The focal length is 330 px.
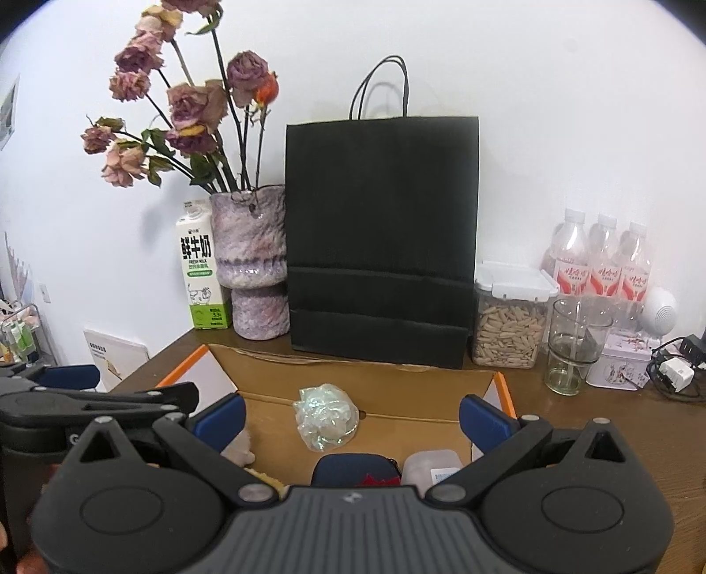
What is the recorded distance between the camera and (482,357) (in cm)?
43.7

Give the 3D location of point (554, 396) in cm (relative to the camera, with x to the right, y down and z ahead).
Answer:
(26.4, 10.1, 36.3)

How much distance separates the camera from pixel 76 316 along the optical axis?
941mm

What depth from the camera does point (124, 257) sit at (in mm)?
723

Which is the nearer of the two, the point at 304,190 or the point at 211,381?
the point at 211,381

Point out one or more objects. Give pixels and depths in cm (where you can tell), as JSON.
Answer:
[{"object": "clear tub", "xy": [430, 464]}, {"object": "black paper bag", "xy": [382, 234], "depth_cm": 40.5}, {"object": "crumpled plastic wrap", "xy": [327, 417], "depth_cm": 29.7}, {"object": "blue pouch", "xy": [353, 468], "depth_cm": 25.9}]

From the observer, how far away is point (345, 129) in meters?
0.368

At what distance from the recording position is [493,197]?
0.443 meters

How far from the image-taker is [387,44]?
378mm

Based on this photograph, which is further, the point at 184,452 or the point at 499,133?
the point at 499,133

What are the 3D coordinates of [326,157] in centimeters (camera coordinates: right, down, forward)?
(-3.4, -20.9, 38.7)

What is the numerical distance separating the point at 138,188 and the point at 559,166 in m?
0.866

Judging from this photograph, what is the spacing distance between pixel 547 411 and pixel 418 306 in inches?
8.59

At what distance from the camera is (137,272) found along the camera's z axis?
72.6cm

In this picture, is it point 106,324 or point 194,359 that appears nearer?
point 194,359

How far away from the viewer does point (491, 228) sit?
46.4cm

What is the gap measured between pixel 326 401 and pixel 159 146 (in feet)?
1.551

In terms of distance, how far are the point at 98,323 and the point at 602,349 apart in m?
1.341
